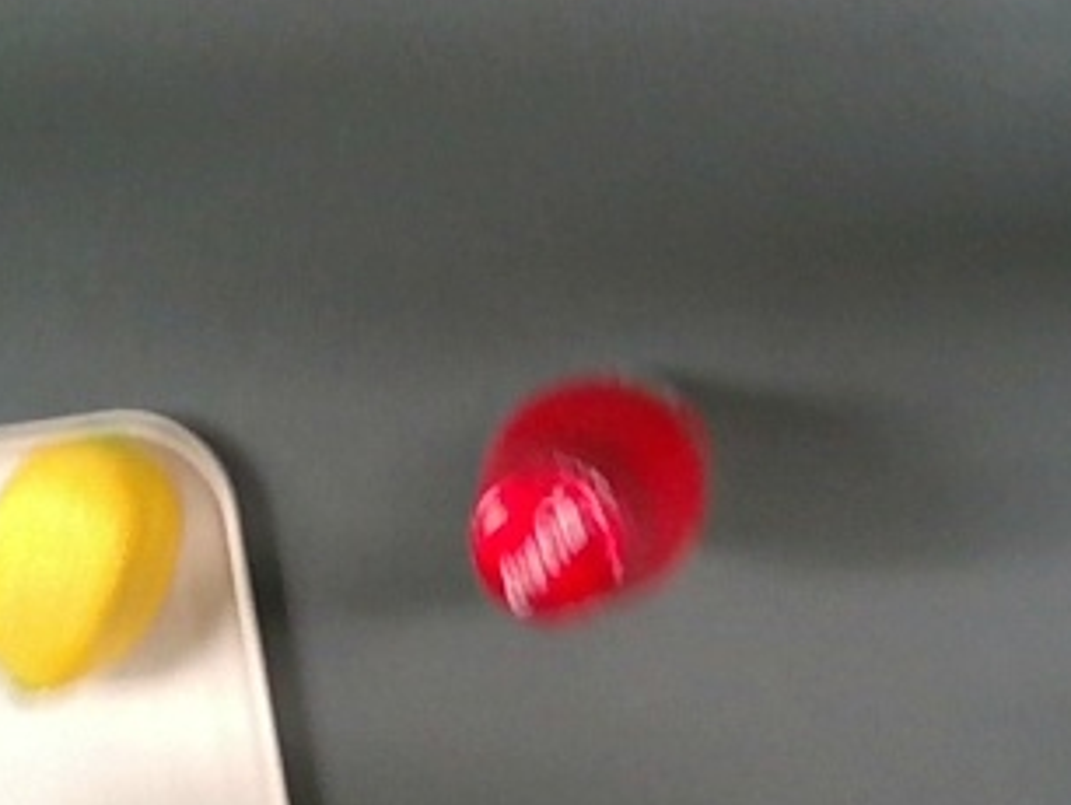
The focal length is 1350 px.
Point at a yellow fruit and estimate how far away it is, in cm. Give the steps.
Location: (75, 558)
Opposite edges: (15, 682), (135, 441)
Size in the image = sqrt((135 - 15)^2 + (682 - 441)^2) = 269 px
Actual size ≈ 7.6 cm
Depth = focal length * actual size / size in the image = 1350 * 7.6 / 269 = 38.1 cm
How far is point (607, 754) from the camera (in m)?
0.414
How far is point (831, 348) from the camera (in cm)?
40.0
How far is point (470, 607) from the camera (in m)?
0.413
